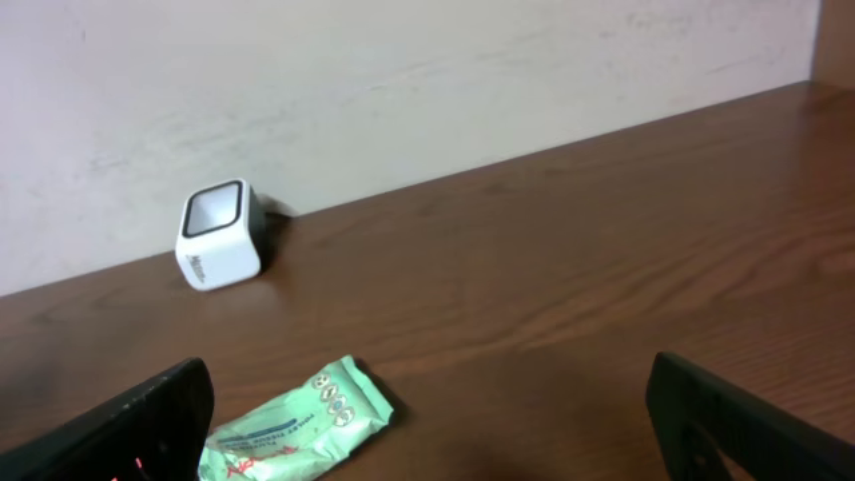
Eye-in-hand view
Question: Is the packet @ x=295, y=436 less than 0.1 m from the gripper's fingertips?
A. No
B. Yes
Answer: A

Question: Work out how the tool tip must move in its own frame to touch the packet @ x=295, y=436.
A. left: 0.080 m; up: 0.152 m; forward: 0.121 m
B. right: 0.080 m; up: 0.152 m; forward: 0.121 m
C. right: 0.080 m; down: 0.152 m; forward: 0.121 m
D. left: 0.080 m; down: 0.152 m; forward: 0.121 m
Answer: D

